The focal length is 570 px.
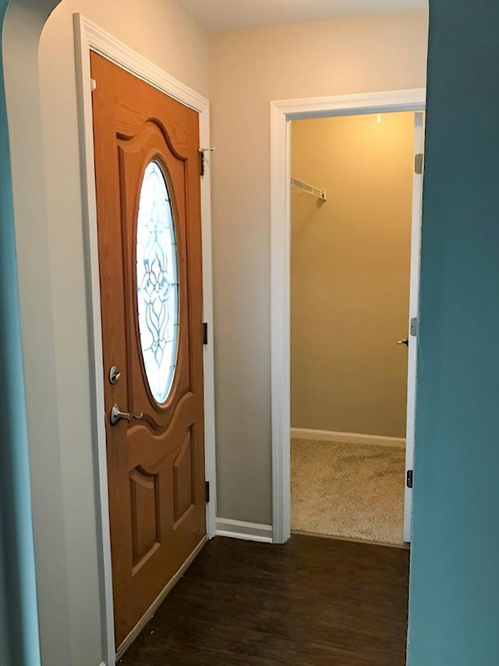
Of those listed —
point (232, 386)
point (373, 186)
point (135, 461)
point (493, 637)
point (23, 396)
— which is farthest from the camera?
point (373, 186)

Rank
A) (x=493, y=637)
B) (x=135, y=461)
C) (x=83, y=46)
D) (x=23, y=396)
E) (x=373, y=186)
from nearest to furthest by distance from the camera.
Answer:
(x=493, y=637), (x=23, y=396), (x=83, y=46), (x=135, y=461), (x=373, y=186)

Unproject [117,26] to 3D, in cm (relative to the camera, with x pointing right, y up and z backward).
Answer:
(-46, 106, -198)

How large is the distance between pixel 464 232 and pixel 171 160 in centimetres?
171

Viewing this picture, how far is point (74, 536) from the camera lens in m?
1.85

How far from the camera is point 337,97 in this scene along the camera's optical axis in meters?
2.65

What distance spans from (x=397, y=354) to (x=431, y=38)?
328cm

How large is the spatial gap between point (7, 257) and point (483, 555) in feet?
4.10

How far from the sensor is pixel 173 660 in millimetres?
2135

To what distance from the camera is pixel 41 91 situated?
162cm

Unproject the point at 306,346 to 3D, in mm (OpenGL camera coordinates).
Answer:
(433, -101, -4383)

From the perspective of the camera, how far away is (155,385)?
240 centimetres

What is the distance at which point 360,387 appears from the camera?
427 cm

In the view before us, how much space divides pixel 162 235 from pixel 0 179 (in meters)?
1.07

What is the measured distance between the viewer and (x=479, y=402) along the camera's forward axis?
3.31 feet

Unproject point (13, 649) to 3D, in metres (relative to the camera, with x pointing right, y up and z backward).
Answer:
(-0.64, -0.86, -1.55)

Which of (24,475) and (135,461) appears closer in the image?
(24,475)

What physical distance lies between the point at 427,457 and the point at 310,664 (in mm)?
1432

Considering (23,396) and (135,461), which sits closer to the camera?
(23,396)

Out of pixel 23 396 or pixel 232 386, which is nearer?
pixel 23 396

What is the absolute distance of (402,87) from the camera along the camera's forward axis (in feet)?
8.49

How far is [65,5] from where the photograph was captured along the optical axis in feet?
5.58

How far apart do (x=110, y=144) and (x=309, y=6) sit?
3.83 feet
